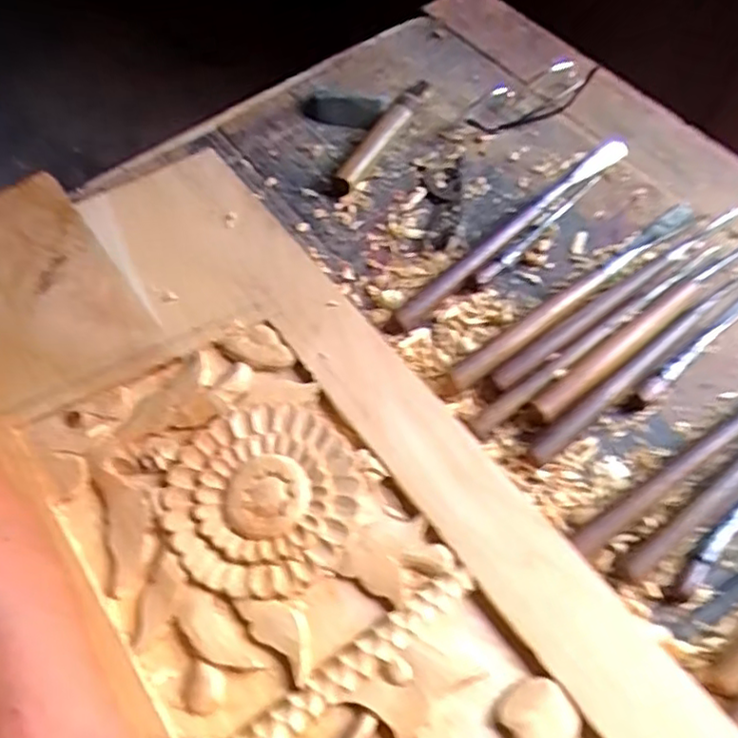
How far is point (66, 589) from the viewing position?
0.312 meters

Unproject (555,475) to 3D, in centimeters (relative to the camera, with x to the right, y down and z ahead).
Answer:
(12.0, 6.9, 41.8)

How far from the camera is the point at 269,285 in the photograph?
0.430m

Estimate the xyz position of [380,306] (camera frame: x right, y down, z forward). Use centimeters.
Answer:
(0.9, -4.7, 49.2)

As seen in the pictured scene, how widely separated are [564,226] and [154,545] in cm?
38.1

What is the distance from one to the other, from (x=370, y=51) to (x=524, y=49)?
0.159 meters

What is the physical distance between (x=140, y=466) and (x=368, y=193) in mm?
306

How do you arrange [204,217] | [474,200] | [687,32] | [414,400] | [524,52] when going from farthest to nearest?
[687,32] > [524,52] > [474,200] > [204,217] > [414,400]

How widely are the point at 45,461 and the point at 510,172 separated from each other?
0.419 meters

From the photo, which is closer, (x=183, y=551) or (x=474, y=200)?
(x=183, y=551)

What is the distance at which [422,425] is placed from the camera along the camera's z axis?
14.90 inches

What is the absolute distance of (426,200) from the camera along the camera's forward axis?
21.56 inches

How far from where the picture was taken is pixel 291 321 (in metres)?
0.417

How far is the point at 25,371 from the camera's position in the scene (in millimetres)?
403

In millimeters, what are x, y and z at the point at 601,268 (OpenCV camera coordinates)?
(174, -75, 488)

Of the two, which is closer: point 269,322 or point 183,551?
point 183,551

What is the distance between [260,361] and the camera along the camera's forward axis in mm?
408

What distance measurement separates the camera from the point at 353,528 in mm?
352

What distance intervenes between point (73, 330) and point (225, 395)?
11.2cm

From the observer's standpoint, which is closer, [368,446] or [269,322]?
[368,446]

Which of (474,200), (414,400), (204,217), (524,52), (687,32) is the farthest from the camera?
(687,32)

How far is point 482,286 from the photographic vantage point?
49.1 cm

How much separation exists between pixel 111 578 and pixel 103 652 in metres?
0.045
